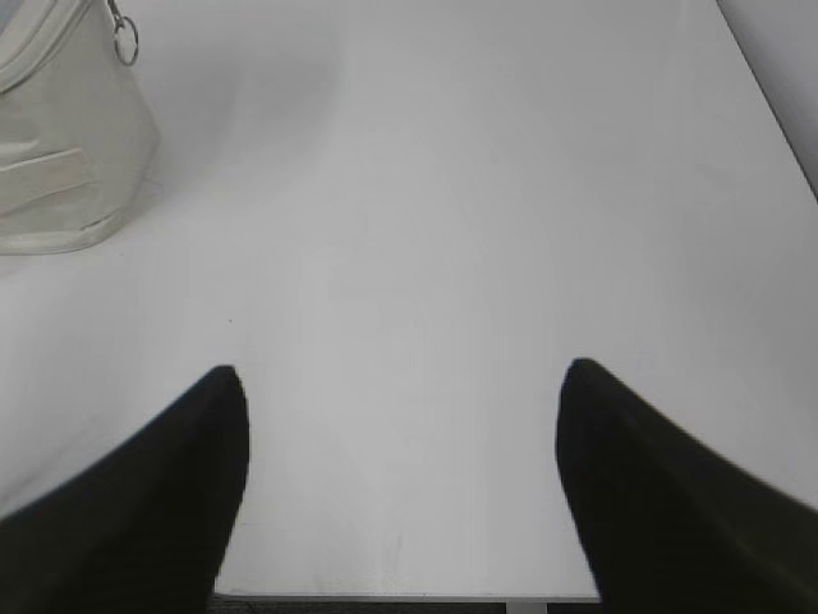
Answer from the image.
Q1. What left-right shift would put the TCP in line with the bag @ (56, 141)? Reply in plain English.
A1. Just about 19.4 cm left.

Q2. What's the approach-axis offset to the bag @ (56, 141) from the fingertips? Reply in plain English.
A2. 26.8 cm ahead.

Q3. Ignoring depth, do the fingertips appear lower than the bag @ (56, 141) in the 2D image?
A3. Yes.

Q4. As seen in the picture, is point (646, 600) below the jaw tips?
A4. Yes.

